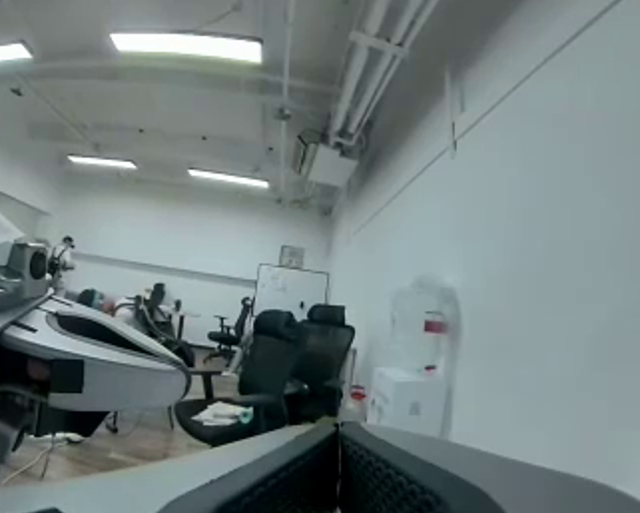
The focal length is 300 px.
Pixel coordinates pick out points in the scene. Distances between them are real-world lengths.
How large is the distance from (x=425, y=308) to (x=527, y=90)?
107.9cm

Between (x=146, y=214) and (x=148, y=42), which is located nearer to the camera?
(x=148, y=42)

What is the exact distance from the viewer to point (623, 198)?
578 mm

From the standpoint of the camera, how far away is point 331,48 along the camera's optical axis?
261.9cm

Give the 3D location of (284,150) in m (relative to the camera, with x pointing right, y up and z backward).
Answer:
(-0.460, 1.325, -3.686)

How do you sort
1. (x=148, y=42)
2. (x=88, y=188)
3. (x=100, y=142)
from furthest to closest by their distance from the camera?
(x=88, y=188), (x=100, y=142), (x=148, y=42)

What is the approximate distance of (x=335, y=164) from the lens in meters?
3.376

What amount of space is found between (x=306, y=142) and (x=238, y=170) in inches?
77.22

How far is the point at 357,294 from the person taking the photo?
312.9 cm

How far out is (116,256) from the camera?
4808mm

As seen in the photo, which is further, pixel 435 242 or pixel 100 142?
pixel 100 142

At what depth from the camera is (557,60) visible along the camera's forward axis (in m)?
0.832

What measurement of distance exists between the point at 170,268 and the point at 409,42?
187.08 inches

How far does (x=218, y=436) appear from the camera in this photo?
1318 mm

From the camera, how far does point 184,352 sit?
90.48 inches

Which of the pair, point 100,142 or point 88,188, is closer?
point 100,142

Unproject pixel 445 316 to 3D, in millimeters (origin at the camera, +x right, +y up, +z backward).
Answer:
(608, -290, -1361)

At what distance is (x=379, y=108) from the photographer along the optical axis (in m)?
3.405

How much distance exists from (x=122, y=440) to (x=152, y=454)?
28.3 cm

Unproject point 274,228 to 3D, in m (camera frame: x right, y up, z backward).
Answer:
(-0.792, 0.481, -5.164)

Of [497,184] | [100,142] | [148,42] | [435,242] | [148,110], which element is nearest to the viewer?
[497,184]

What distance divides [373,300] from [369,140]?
7.072 feet

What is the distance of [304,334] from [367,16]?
189.8 centimetres
